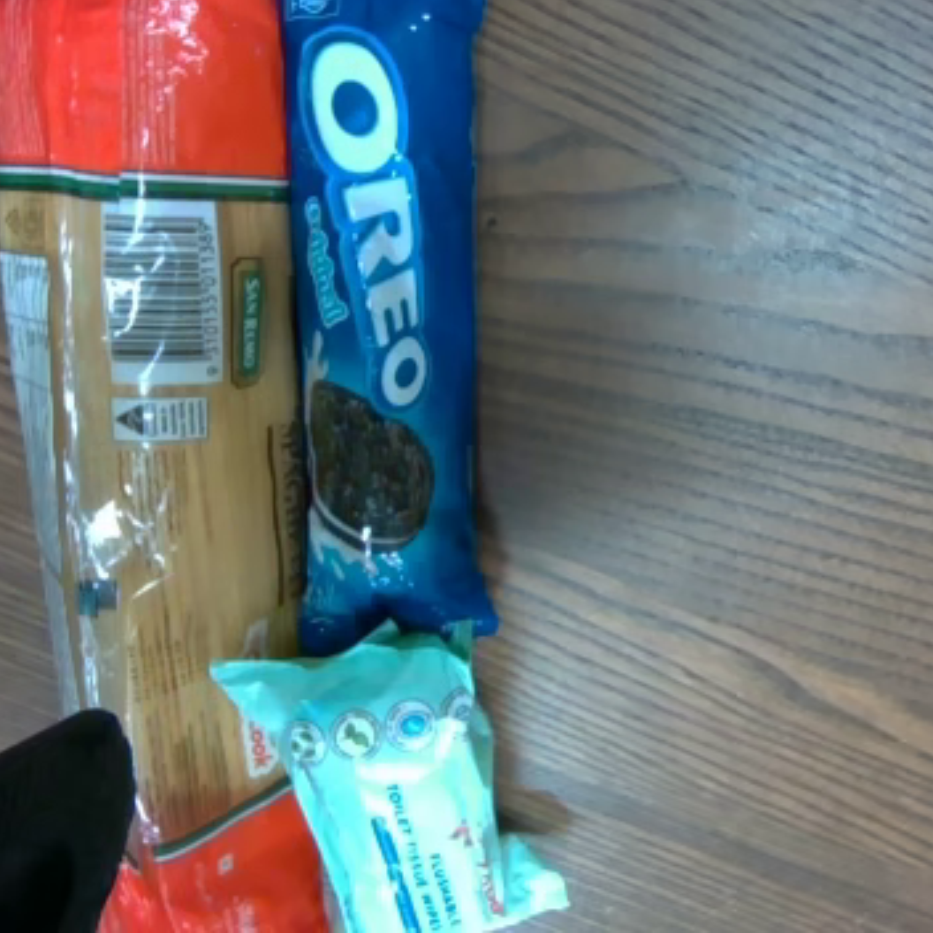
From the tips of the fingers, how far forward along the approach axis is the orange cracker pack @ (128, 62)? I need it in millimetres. 139
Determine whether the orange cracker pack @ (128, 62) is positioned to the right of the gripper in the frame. no
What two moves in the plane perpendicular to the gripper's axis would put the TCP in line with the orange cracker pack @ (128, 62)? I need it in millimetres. left by 99 and up by 68
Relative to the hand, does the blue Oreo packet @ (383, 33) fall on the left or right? left
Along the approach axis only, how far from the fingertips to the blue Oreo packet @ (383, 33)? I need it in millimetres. 151
